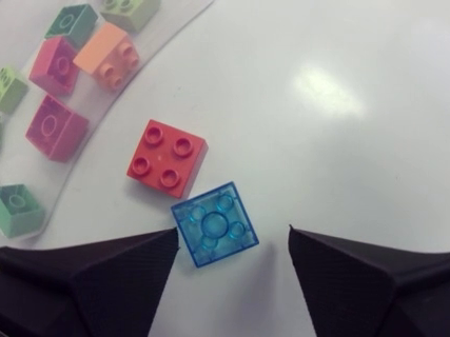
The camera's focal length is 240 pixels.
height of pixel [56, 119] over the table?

Around 2.4 cm.

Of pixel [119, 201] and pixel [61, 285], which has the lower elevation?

Pixel [119, 201].

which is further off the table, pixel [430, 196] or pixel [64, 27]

Pixel [64, 27].

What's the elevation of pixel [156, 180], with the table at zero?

Around 1.9 cm.

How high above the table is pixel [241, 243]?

Around 2.1 cm.

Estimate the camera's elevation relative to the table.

Around 13.0 cm.

